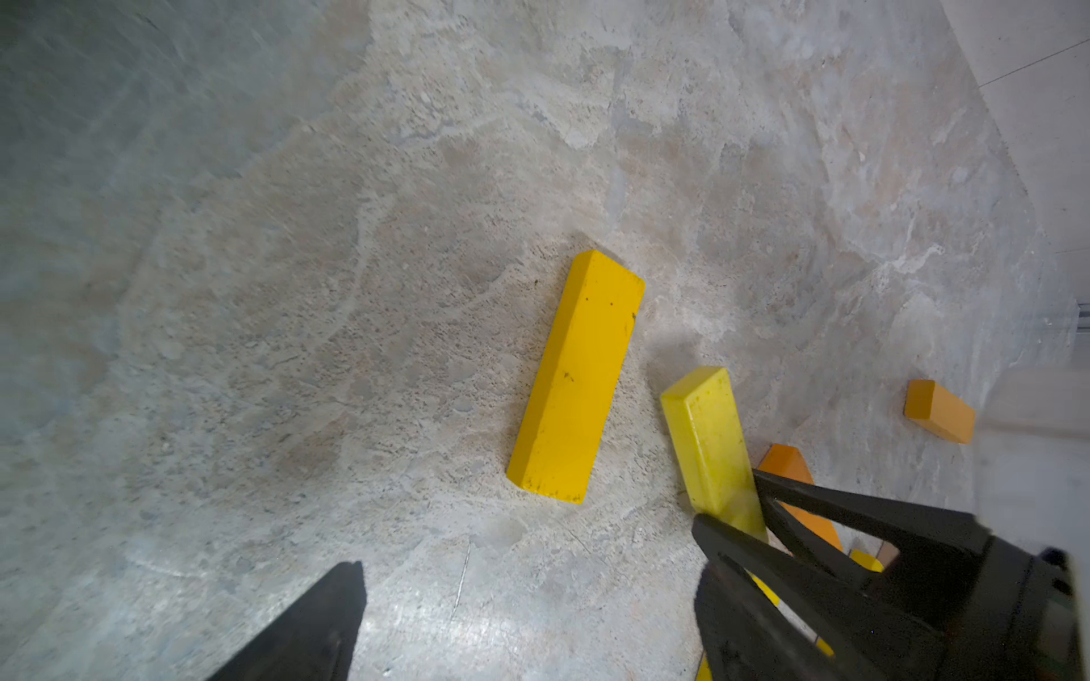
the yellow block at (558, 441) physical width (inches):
1.2
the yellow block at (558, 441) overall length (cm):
8.6
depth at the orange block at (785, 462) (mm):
206
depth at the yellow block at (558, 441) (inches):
5.5
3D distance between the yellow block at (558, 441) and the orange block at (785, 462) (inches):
5.8
